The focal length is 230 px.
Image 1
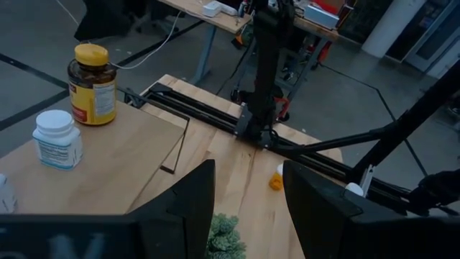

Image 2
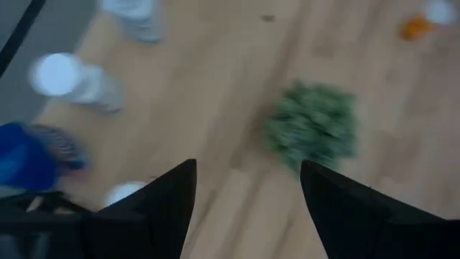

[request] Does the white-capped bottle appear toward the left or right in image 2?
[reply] left
